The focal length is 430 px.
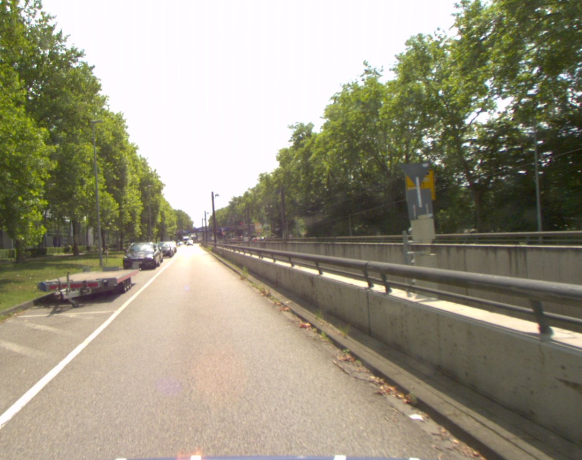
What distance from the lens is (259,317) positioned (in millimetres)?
8754

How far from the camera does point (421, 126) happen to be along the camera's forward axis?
123 feet

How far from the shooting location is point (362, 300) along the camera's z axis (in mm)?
6358

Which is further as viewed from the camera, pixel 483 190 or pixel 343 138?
pixel 343 138

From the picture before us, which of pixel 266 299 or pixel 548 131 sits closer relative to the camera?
pixel 266 299

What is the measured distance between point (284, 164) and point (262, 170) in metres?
4.07

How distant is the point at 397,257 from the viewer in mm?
23159

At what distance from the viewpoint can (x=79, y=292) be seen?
32.5 ft

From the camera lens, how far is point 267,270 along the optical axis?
45.8 ft

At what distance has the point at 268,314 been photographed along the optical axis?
8976mm

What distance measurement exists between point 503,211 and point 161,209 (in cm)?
5116

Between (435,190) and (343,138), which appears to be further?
(435,190)

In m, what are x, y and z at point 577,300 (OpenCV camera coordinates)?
(7.33, 1.91, 13.40)

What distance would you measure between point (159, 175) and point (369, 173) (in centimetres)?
3445

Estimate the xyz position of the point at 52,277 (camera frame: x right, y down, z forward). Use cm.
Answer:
(-1127, 222, 1811)

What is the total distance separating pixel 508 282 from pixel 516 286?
0.36 meters

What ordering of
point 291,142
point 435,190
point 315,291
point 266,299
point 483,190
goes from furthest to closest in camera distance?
point 291,142, point 435,190, point 483,190, point 266,299, point 315,291

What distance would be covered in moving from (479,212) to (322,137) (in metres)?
13.5

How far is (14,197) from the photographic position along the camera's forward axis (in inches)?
510

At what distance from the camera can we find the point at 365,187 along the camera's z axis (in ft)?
167

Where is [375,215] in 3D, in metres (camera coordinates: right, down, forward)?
(8.89, -1.62, 52.87)

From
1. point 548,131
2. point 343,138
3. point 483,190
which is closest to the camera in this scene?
point 548,131

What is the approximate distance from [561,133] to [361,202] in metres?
25.0
